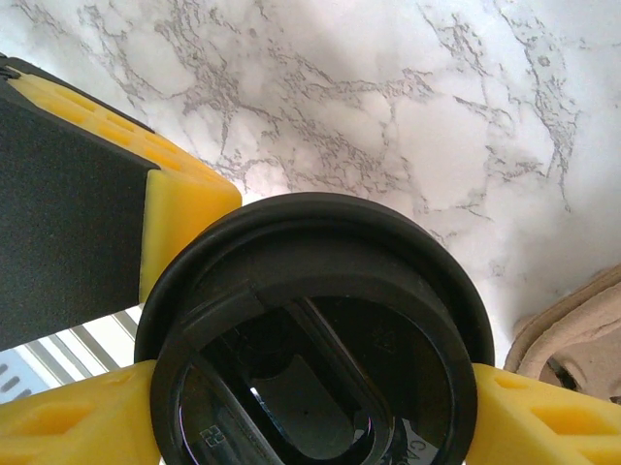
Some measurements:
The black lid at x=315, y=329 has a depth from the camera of 7.7 cm.
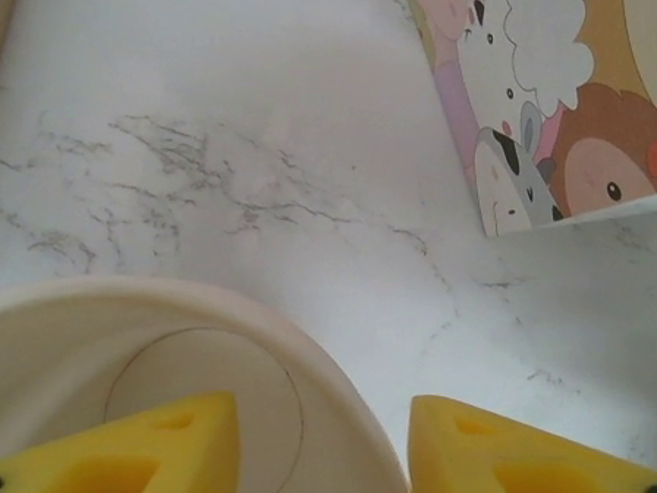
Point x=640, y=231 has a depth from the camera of 24.9 cm.
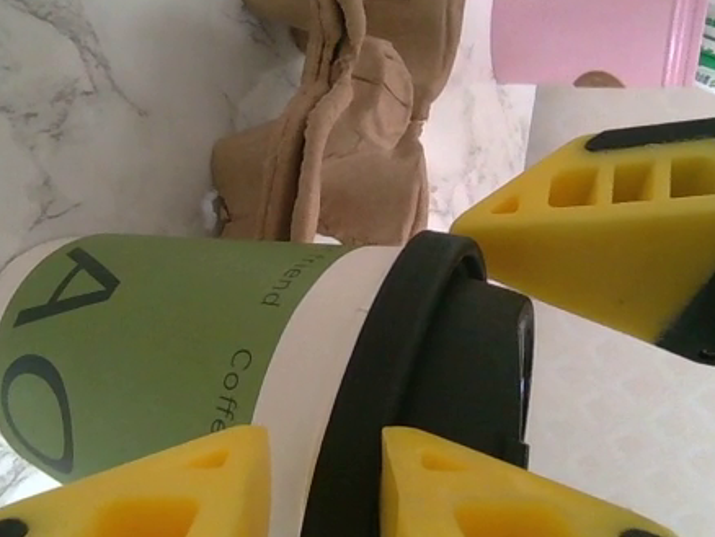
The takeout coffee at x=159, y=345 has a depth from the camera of 11.9 cm.
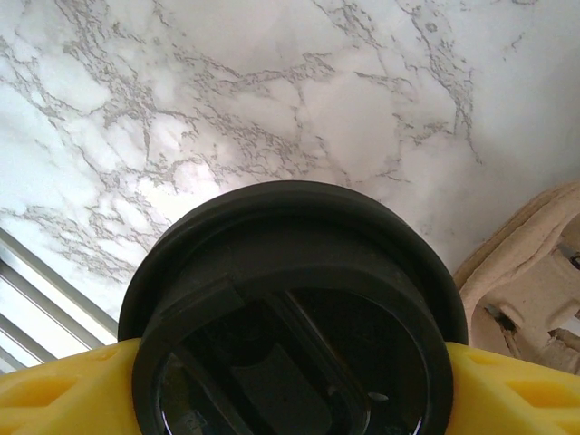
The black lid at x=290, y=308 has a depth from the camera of 7.4 cm.
